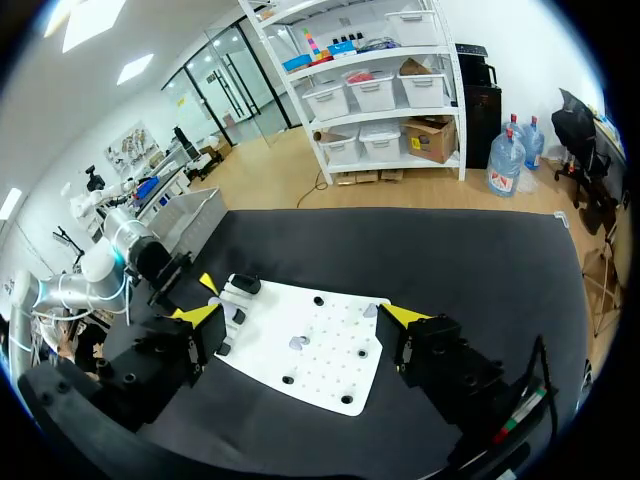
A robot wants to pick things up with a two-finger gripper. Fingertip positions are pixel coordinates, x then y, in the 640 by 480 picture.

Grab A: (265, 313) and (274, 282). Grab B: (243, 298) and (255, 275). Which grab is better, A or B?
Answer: B

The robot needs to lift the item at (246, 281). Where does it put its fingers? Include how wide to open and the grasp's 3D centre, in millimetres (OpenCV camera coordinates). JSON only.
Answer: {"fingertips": [[241, 302], [257, 271]], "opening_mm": 64, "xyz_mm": [-102, 94, 352]}

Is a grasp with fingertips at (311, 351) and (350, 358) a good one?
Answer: No

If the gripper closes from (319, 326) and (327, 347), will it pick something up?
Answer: No

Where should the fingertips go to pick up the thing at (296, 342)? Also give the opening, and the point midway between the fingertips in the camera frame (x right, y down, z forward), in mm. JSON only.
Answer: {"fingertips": [[300, 335], [308, 356]], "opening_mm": 32, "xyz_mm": [-5, 146, 247]}

